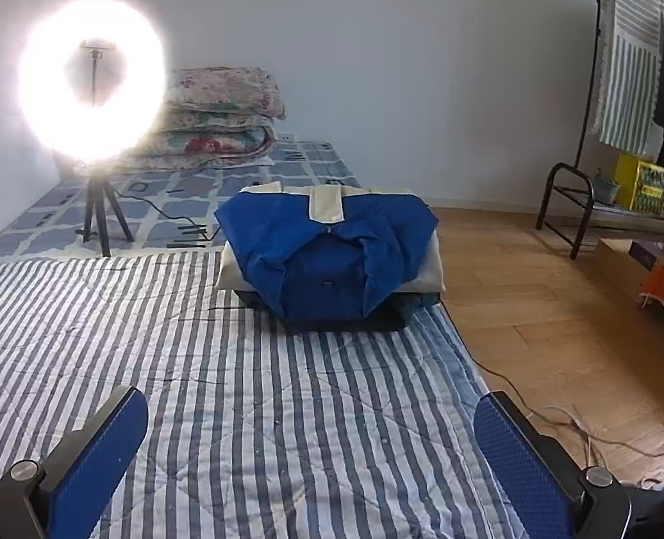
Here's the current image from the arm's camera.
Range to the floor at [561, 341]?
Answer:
1.09 metres
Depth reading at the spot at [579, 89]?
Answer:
1.80 metres
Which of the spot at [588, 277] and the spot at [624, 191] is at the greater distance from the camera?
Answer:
The spot at [624, 191]
